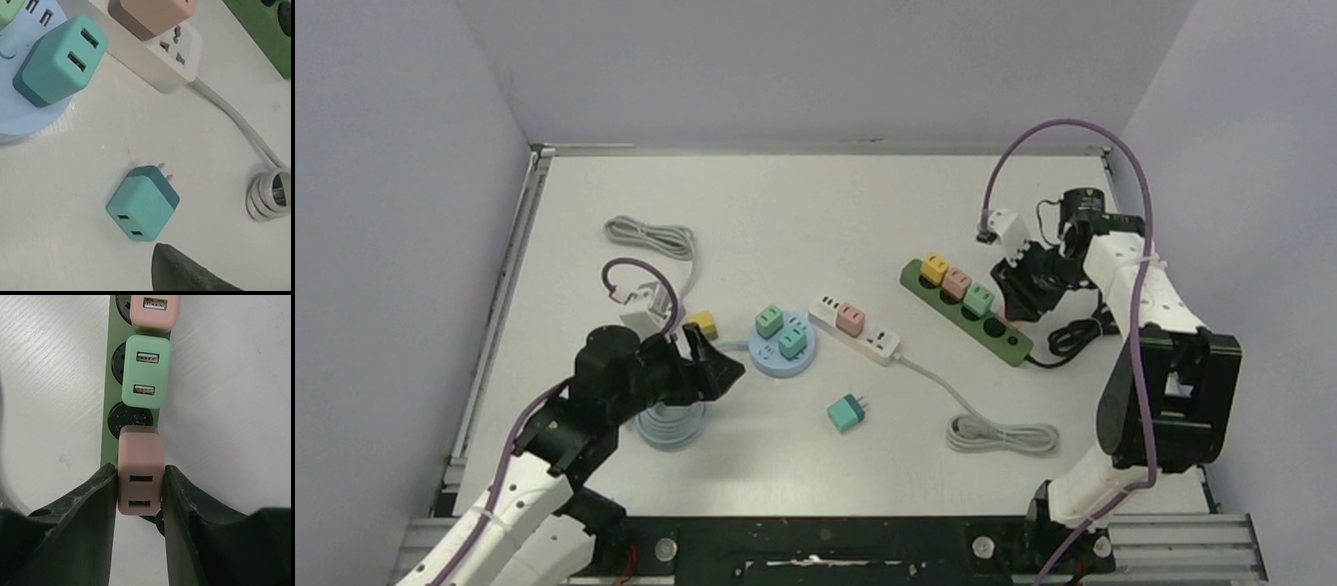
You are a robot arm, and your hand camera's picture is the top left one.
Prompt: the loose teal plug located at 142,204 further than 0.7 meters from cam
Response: nope

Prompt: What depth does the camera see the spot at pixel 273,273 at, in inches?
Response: Its depth is about 19.1 inches.

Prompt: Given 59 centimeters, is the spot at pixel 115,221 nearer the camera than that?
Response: yep

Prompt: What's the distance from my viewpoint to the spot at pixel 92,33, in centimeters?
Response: Depth: 25.6 centimeters.

